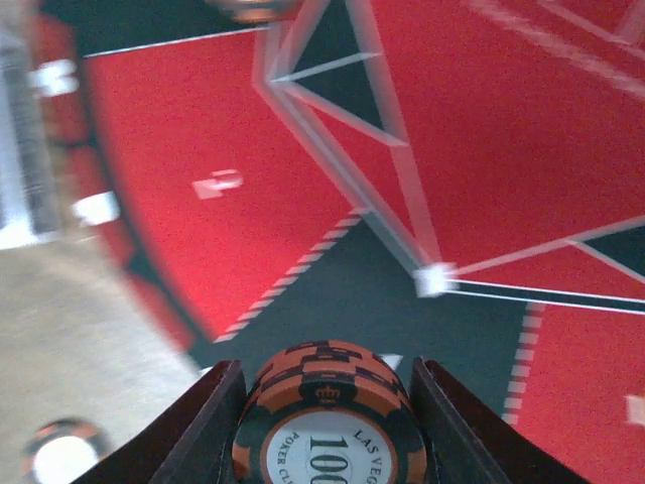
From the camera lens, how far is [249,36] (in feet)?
0.549

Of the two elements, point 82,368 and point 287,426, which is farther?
point 82,368

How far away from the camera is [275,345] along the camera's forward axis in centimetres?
17.8

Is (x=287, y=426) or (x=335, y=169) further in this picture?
(x=335, y=169)

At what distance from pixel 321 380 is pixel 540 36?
16.9 centimetres

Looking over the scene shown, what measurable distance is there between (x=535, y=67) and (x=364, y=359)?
5.90 inches

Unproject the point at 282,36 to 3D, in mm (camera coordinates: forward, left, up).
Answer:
(167, 16, 88)

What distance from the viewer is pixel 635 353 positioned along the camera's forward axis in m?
0.172

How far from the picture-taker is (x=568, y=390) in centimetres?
17.4

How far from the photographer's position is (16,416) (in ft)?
0.619

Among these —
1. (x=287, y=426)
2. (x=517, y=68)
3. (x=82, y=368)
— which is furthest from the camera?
(x=82, y=368)

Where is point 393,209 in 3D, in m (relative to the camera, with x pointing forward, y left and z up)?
(0.171, -0.032, 0.014)

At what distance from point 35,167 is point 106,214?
34 mm

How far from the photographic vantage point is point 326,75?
16.7 cm

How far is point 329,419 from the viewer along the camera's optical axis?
76 mm

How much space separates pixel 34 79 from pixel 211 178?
3.55 inches

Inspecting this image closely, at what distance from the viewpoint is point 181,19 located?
0.168 m

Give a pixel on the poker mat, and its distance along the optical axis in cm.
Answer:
(191, 122), 17.1 cm
